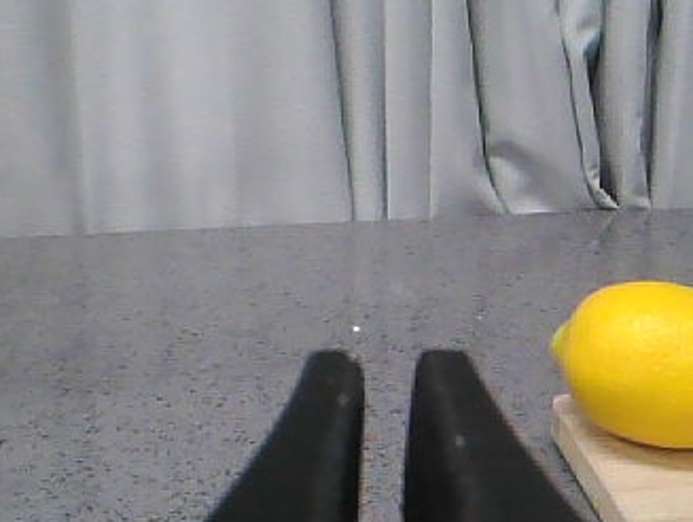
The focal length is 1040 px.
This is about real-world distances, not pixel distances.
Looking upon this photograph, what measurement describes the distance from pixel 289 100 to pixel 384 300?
0.194 meters

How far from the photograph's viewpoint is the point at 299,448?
0.306 feet

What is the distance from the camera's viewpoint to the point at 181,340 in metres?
0.588

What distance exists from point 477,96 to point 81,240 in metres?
0.309

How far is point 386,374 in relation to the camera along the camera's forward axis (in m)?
0.542

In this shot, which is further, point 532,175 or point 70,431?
point 532,175

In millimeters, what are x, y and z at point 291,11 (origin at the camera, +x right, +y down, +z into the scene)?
(-40, -178, 734)

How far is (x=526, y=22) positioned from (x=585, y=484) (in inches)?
16.22

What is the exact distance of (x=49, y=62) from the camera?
74.3cm

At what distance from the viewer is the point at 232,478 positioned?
44.8 cm

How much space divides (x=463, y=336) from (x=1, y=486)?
253 mm

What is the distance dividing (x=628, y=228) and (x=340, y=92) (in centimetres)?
23.6

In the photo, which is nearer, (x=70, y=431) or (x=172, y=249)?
(x=70, y=431)

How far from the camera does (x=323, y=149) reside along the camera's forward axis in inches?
30.54

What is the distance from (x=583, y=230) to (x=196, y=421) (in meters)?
0.371

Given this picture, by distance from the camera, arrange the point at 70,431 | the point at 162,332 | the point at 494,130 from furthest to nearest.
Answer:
the point at 494,130 > the point at 162,332 > the point at 70,431

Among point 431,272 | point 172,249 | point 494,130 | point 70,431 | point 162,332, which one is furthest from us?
point 494,130

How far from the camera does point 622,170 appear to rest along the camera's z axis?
79.4 cm

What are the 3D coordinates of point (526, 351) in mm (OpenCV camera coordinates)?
(97, 48, 569)

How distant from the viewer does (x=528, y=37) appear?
74.3cm

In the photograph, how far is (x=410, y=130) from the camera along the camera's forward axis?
0.772m

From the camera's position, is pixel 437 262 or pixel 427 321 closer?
pixel 427 321

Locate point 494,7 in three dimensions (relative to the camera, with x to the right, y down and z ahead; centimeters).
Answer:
(10.9, -18.5, 74.7)
